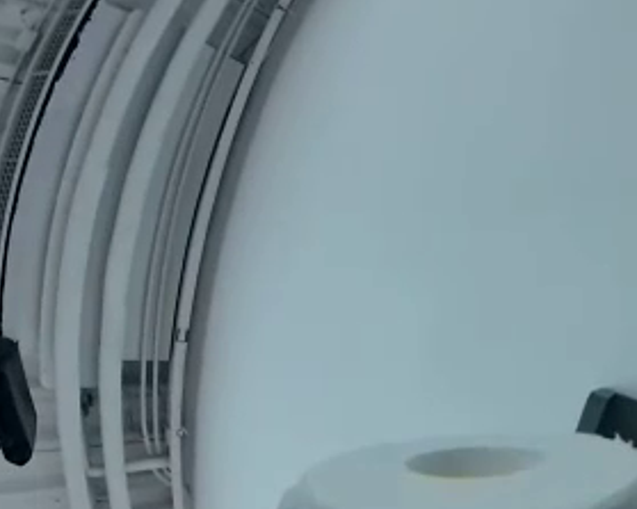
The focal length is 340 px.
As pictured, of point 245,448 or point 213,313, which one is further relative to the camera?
point 213,313

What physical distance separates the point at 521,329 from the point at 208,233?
152.0 centimetres

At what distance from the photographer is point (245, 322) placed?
1226mm

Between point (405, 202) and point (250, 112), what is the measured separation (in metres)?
1.222

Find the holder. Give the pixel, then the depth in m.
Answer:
(629, 421), 0.267 m

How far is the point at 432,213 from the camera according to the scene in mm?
651

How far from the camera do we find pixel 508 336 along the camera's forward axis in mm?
455

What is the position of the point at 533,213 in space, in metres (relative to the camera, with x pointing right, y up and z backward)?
(0.320, 0.082, -0.479)

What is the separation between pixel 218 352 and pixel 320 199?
0.774 metres

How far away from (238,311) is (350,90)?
0.792 m

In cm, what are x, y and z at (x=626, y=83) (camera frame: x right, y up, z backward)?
(43.5, 31.8, -40.4)

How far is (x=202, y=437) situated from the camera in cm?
149.2

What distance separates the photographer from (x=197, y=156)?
1.633 m

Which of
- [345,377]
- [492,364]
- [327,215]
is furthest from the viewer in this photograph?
[327,215]

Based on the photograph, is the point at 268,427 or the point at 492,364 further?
the point at 268,427

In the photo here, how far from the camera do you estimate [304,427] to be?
840 mm

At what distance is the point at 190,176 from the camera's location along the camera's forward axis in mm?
1628

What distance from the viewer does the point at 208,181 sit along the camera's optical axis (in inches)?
60.26
